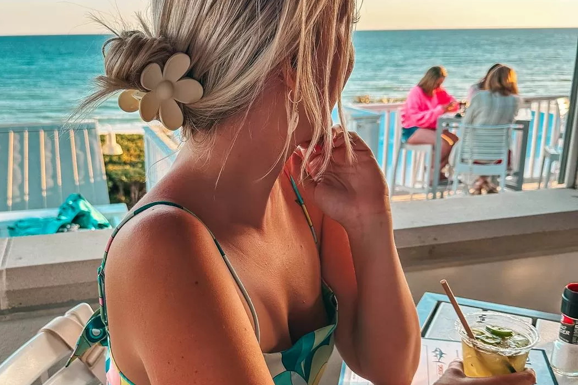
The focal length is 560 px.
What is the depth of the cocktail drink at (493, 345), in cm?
91.6
